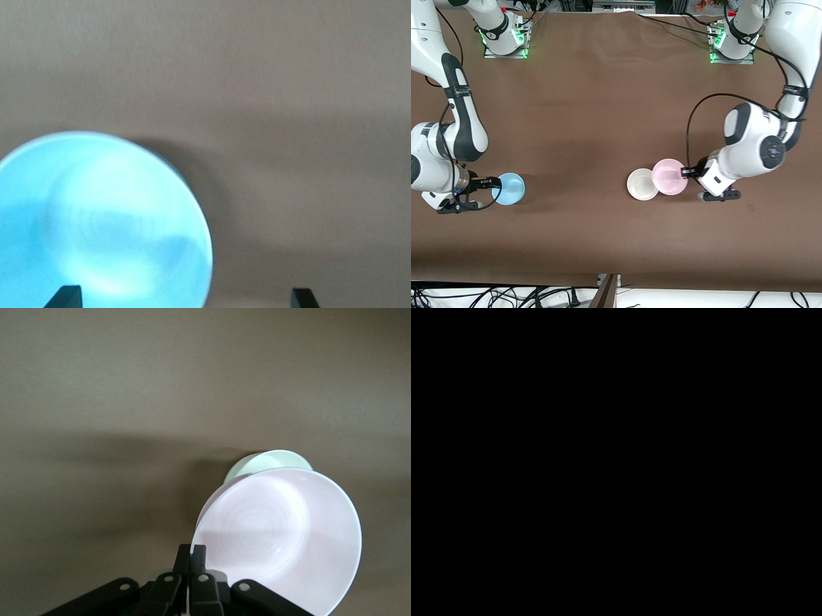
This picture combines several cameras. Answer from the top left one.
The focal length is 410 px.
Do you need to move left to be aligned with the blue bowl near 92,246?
yep
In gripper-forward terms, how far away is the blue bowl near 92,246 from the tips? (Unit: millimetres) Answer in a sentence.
The fingertips would draw even with the blue bowl near 92,246 after a forward move of 74 millimetres.
